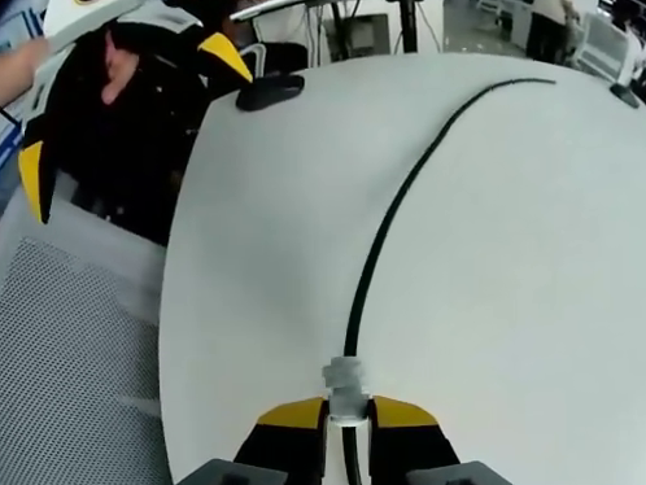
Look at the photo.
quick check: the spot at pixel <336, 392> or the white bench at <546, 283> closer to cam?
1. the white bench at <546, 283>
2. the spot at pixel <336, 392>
2

